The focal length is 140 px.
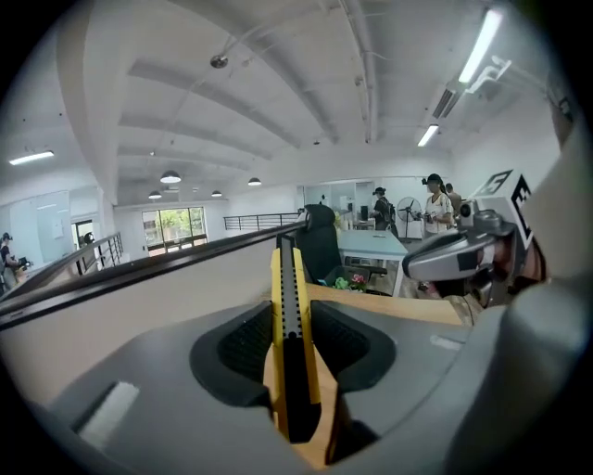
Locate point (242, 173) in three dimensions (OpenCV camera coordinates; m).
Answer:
(-2.669, -3.173, 6.648)

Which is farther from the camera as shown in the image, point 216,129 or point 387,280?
point 216,129

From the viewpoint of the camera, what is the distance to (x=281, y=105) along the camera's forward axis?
2690mm

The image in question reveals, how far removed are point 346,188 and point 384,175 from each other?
1.734 metres

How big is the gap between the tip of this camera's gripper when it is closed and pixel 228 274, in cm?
44.8

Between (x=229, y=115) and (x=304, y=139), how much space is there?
2.841m

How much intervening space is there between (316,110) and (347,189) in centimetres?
355.9

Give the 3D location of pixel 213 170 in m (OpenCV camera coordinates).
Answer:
(-3.891, -3.153, 5.873)

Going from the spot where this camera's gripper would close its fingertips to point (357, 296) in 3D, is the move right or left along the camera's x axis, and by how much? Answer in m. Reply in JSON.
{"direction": "right", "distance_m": 0.263}

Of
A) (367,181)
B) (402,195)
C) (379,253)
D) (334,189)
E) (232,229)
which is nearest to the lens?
(379,253)

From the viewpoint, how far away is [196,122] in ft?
8.741

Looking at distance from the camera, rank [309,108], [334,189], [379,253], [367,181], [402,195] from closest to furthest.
[379,253] → [309,108] → [402,195] → [367,181] → [334,189]

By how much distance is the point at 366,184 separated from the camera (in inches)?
200.18

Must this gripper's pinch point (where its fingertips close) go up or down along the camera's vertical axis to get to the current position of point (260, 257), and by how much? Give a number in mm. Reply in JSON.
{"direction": "down", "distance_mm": 48}

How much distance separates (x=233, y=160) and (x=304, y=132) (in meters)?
3.374

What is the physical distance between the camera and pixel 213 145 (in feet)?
12.807

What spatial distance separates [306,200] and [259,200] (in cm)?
223.5

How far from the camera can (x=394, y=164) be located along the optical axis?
390.4 cm

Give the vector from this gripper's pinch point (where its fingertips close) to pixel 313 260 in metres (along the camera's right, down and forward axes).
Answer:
(0.111, 0.098, 0.722)

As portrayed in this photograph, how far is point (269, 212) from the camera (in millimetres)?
6530

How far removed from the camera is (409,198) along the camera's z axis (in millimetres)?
3701

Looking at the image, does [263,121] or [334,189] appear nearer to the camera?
[263,121]

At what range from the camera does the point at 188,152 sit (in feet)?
12.619

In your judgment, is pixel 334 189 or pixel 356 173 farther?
pixel 334 189

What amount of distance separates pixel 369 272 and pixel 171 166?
6.968 meters

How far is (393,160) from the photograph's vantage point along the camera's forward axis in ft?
12.698

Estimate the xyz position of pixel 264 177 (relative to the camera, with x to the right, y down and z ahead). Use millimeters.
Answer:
(-1380, -2703, 6203)
